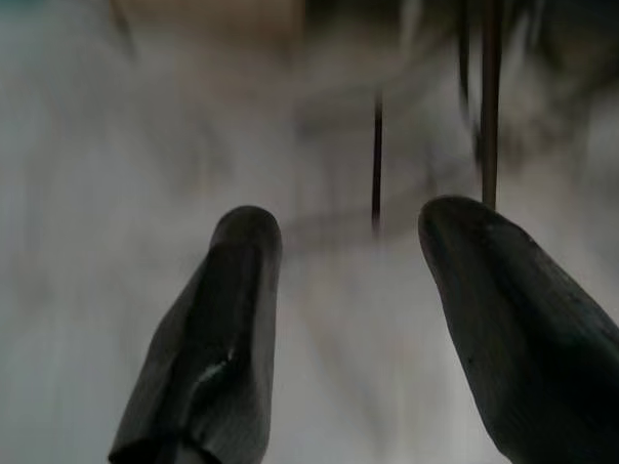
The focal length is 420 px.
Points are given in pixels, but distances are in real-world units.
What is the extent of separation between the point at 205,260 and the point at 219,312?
2.0cm

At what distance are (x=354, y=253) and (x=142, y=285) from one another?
0.437m

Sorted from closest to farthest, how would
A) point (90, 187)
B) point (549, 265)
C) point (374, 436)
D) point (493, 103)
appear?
point (549, 265)
point (493, 103)
point (374, 436)
point (90, 187)

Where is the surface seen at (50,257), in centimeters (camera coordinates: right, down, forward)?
(-51.8, 5.1, 81.0)

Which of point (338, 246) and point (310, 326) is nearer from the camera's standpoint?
point (310, 326)

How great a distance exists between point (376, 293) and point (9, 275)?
72.9cm

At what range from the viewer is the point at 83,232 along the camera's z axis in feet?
2.745

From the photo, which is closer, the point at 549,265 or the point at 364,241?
the point at 549,265

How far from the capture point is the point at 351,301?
0.831m

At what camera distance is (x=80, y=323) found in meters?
0.772

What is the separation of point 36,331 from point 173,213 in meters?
0.339

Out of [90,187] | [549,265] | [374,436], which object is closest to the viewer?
[549,265]

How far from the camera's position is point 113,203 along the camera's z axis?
873 millimetres

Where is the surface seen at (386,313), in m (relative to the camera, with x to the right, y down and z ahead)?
(0.155, 0.165, 0.829)

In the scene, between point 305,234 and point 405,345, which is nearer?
point 405,345

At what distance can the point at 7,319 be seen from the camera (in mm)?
769

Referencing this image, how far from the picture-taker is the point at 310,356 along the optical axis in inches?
29.88

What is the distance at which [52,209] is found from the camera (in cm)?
84.9

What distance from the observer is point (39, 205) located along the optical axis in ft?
2.787

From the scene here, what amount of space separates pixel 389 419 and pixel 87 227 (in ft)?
2.291

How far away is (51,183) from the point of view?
87.4 cm

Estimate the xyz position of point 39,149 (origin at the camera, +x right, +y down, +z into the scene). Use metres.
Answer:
(-0.610, -0.187, 0.912)

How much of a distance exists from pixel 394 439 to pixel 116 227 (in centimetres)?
67.3
